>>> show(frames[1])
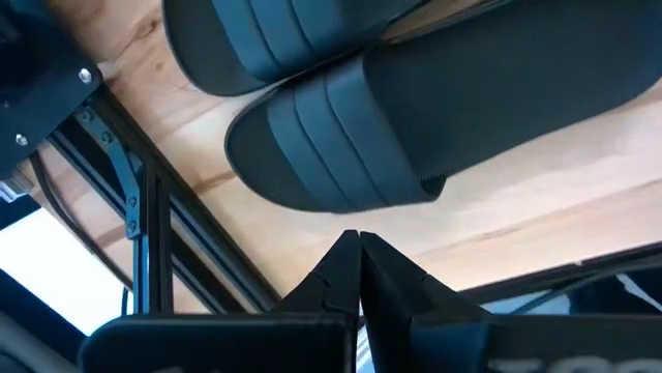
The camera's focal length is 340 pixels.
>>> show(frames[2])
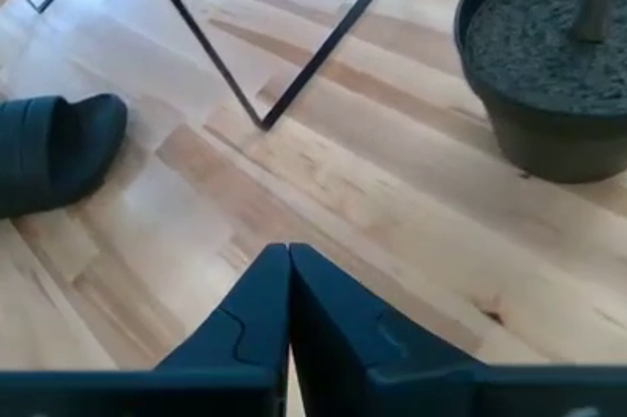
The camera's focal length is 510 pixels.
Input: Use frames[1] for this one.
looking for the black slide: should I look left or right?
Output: Right.
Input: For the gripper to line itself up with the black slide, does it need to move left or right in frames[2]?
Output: Left.
